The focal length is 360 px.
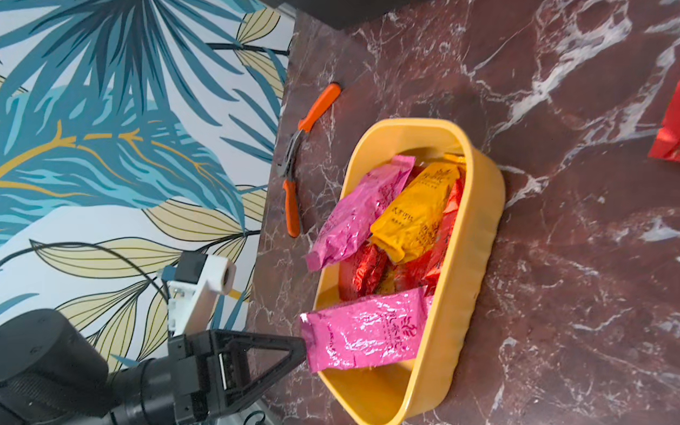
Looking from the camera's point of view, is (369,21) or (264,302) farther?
(264,302)

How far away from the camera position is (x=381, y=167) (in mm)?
358

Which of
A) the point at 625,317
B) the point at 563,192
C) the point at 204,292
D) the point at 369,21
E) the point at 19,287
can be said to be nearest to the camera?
the point at 625,317

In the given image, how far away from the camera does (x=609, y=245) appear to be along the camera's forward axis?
0.222 meters

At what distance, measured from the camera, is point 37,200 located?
630mm

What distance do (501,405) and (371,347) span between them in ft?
0.366

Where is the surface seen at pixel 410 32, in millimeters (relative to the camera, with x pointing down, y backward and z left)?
(-198, -449, -87)

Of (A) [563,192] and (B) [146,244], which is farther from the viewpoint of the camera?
(B) [146,244]

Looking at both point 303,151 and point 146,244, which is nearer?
point 303,151

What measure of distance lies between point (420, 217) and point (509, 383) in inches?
5.49

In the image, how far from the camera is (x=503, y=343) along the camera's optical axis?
26.9 cm

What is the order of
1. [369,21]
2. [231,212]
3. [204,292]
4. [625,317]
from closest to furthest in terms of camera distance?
1. [625,317]
2. [204,292]
3. [369,21]
4. [231,212]

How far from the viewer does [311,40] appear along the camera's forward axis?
27.38 inches

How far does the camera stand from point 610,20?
0.252 metres

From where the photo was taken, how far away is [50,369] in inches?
10.38

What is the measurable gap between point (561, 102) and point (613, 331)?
16.1 centimetres

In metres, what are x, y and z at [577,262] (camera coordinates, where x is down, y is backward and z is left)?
(0.032, -0.236, -0.166)

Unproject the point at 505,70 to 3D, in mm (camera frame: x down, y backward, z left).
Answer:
(-116, -321, -148)

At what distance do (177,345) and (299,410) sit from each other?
0.884 ft

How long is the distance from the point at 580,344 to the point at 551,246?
6.7cm

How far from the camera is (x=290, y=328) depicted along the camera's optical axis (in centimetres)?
57.2

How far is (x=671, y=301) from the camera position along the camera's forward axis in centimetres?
18.8

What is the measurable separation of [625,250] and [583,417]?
4.15 inches
